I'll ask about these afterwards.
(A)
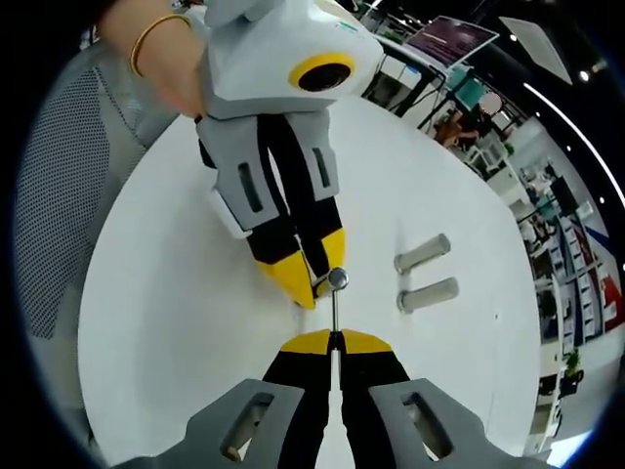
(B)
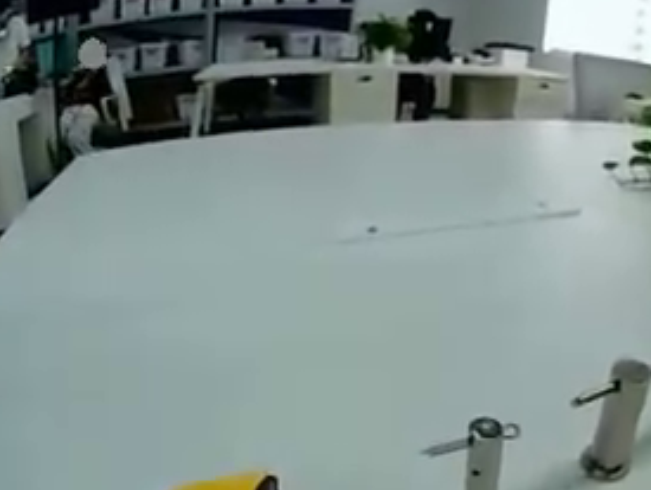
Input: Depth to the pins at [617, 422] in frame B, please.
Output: ~7.5 inches
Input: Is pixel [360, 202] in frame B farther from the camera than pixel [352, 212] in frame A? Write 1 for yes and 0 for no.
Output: 1
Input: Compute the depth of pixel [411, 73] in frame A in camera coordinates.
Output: ~51.0 inches
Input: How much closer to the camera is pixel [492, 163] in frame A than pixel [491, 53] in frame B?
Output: 50.3 inches
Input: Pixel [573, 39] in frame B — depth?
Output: ~142.4 inches
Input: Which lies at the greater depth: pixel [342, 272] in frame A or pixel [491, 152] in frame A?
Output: pixel [491, 152] in frame A
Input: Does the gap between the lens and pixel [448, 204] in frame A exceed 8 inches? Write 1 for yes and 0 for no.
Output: 1
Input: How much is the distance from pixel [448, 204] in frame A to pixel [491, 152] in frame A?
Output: ~138.5 inches
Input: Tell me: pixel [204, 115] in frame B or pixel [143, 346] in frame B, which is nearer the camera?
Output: pixel [143, 346] in frame B
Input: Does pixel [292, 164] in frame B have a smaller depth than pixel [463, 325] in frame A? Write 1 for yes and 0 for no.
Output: 0
